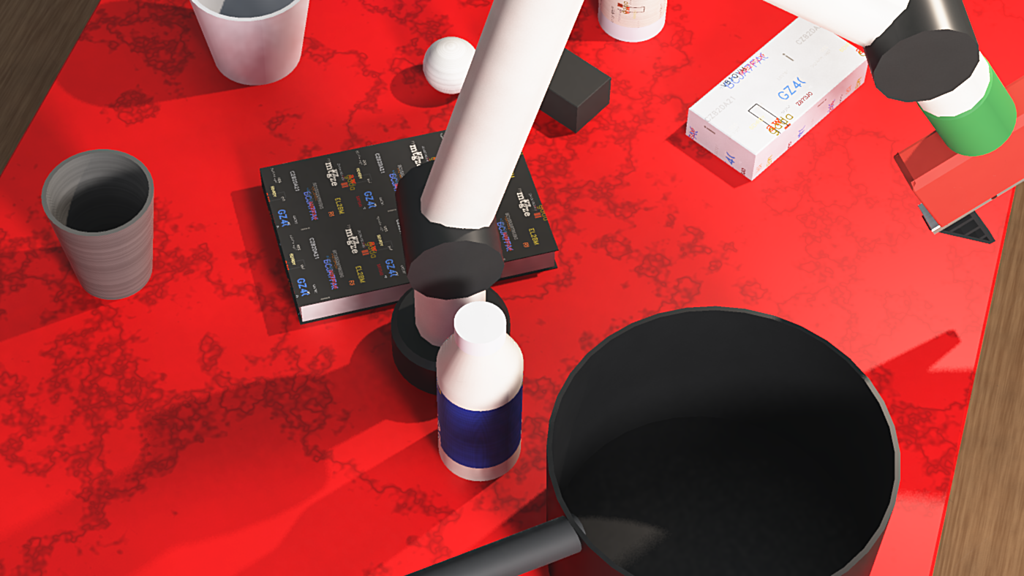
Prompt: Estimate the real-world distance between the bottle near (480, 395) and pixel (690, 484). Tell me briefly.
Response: They're about 0.16 m apart.

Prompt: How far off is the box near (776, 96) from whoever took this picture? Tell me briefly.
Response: It's roughly 1.51 m from the lens.

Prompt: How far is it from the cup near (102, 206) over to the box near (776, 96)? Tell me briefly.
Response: Best guess: 0.46 m.

